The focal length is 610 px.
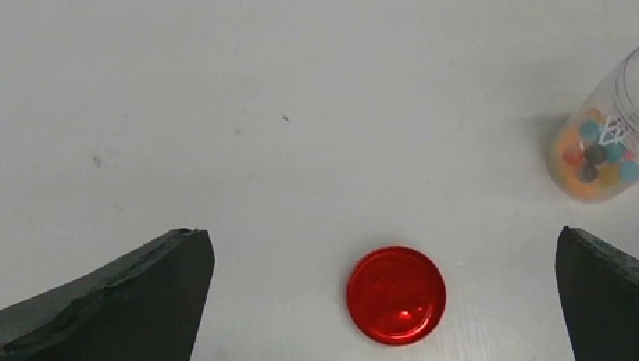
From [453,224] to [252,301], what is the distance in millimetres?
147

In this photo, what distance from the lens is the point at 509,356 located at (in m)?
0.389

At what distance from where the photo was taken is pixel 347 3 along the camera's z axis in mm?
481

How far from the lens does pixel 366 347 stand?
39.4 cm

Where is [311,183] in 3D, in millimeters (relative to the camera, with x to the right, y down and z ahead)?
(-4, 2, 432)

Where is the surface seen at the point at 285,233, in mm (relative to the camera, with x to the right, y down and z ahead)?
(-22, 36, 420)

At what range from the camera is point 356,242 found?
417 millimetres

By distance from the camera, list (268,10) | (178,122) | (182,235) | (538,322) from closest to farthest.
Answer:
(182,235), (538,322), (178,122), (268,10)

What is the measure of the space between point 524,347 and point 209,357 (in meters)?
0.206

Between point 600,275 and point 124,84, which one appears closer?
point 600,275

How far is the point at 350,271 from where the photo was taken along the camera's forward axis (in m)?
0.411

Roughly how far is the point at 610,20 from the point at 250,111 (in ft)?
0.990

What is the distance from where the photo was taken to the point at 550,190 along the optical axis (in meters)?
0.425

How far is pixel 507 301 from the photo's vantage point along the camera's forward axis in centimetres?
40.0

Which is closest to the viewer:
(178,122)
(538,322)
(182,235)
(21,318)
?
(21,318)

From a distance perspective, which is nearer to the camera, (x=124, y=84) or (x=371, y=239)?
(x=371, y=239)

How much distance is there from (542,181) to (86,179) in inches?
12.74

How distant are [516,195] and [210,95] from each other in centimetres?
23.6

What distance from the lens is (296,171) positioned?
17.13 inches

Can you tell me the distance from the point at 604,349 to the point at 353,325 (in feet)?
0.973

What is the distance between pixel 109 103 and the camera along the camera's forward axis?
456 millimetres

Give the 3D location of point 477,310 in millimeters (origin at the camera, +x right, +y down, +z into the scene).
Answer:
(107, 88, 400)

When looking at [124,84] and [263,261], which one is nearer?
[263,261]
